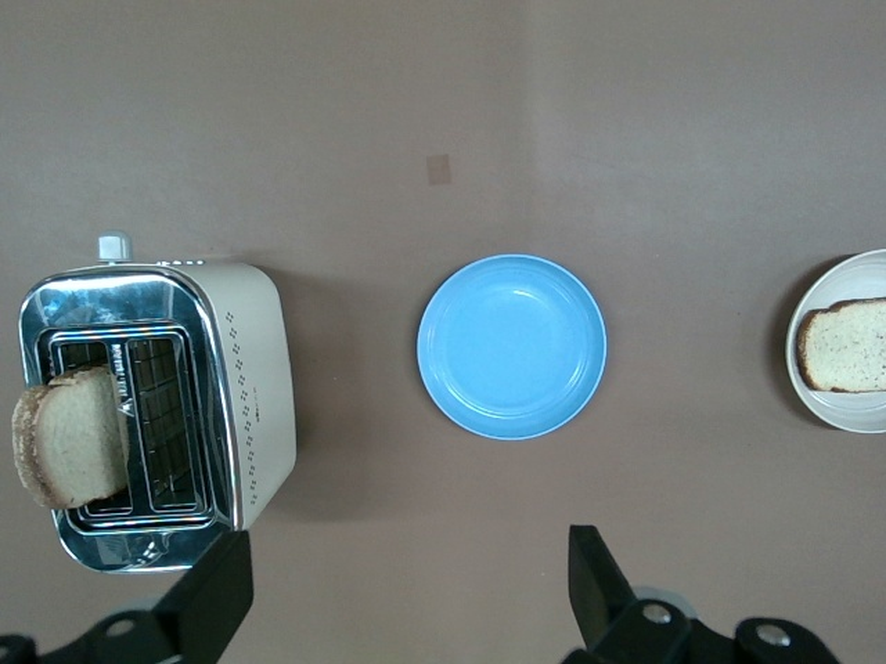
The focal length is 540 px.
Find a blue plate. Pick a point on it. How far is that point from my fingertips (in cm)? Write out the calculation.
Where the fingertips would meet: at (413, 540), depth ≈ 16.4 cm
Blue plate: at (512, 346), depth ≈ 58.1 cm
Ahead = object depth − fingertip depth = 58.1 − 16.4 = 41.7 cm
Right of the fingertips ≈ 8.1 cm
Down from the fingertips ≈ -5.3 cm
Distance = √(ahead² + right² + down²) = √(41.7² + 8.1² + (-5.3)²) = 42.8 cm
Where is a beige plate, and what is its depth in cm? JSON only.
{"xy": [814, 400], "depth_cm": 57.8}
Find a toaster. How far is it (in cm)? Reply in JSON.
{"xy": [256, 386], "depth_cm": 47.3}
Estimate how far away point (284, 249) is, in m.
0.572
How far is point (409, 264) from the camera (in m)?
0.574
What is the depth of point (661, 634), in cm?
9.8
